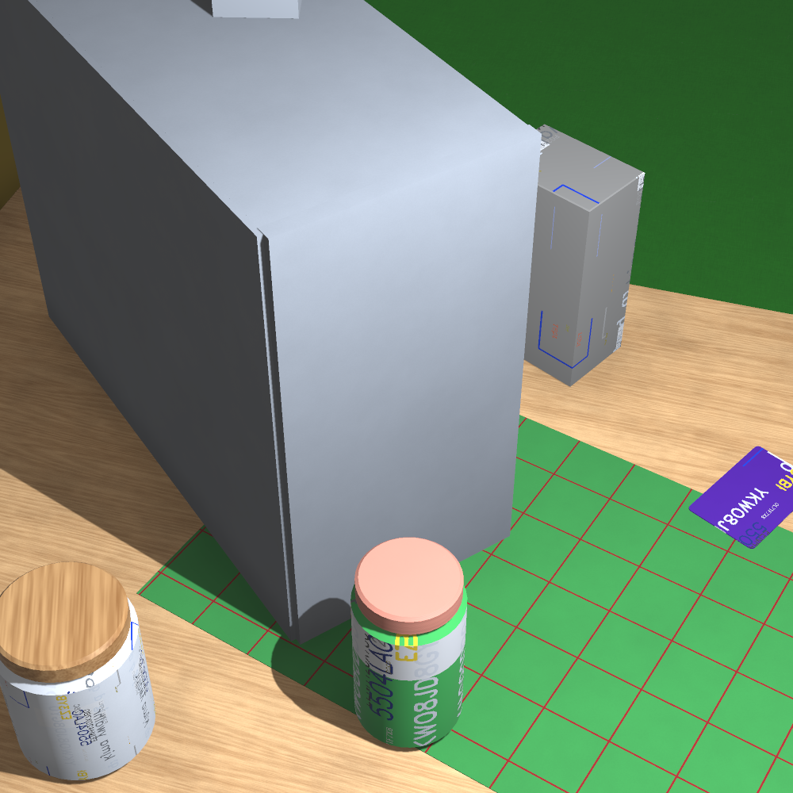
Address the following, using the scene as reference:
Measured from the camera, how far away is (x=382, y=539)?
2.962 ft

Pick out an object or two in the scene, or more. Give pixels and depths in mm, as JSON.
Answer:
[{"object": "jar", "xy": [408, 641], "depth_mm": 790}]

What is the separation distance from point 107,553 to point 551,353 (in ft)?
1.179

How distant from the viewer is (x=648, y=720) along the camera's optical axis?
0.878 metres

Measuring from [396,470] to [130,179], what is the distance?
232 millimetres

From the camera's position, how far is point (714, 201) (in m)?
2.359

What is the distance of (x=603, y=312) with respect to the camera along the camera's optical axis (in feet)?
3.521

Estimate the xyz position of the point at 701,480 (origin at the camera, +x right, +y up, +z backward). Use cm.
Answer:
(21.6, -6.0, -102.4)

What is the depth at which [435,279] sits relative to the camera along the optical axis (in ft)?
2.577

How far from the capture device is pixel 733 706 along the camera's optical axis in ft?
2.904

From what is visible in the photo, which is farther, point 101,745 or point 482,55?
point 482,55

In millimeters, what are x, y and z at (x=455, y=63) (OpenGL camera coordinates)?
(109, 615, -2673)

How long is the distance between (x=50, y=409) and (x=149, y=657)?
24.8 cm

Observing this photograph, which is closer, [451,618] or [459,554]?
[451,618]

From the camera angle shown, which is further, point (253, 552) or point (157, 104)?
point (253, 552)

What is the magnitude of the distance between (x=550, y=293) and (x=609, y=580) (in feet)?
0.724

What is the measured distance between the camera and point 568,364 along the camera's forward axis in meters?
1.081

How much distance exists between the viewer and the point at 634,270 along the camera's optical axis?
222.7cm
